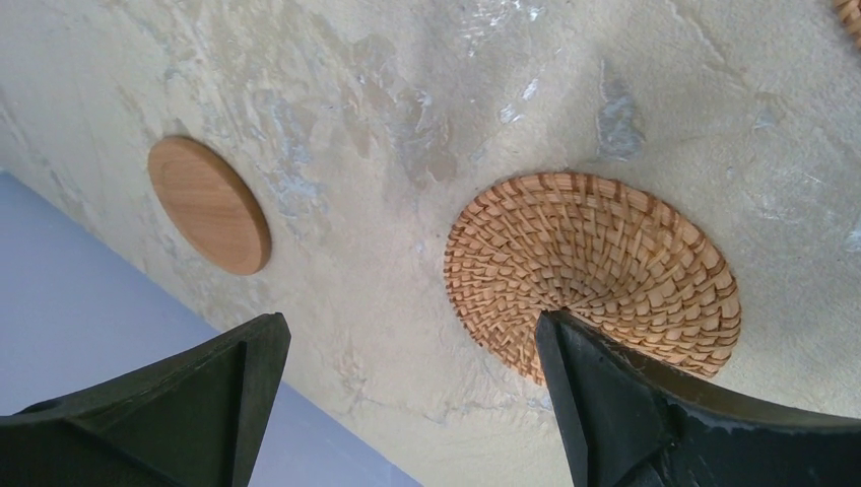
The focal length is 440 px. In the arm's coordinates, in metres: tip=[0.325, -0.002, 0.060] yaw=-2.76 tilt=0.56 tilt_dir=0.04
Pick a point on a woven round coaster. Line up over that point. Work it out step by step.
Woven round coaster: at (566, 240)
Going straight down, the gripper lands at: (468, 257)
Error right in the picture ≈ 0.036 m
Error up in the picture ≈ 0.022 m
Picture right, in the arm's axes = (cos(yaw), sin(yaw)) = (cos(-2.76), sin(-2.76)) = (-0.928, -0.372)
Picture up, in the arm's axes = (-sin(yaw), cos(yaw)) = (0.372, -0.928)
Move = error right × picture right + error up × picture up = 0.036 × (-0.928, -0.372) + 0.022 × (0.372, -0.928) = (-0.025, -0.034) m
New position = tip + move = (0.325, -0.002) + (-0.025, -0.034) = (0.300, -0.036) m
Distance to move = √((-0.025)² + (-0.034)²) = 0.042 m
Lined up before the move (within 0.02 m)? 0.042 ≥ 0.02, so no
